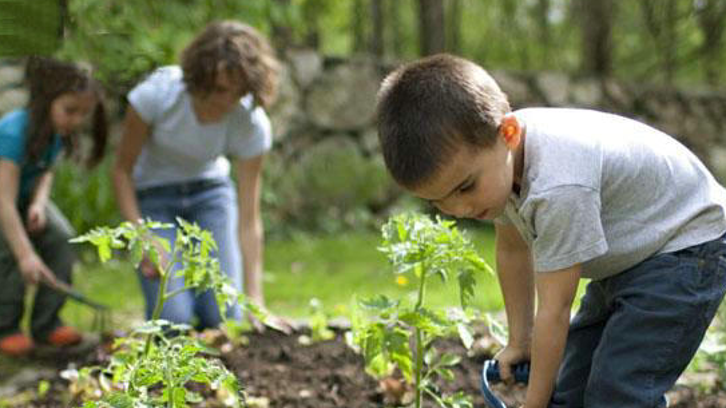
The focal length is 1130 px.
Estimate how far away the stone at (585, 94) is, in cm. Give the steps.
Edges: (569, 94), (604, 94)
Physical span: about 32.3 cm
Apparent span = 604 - 569 = 35 px
Depth = focal length * physical span / apparent span = 1130 * 32.3 / 35 = 1042.8 cm
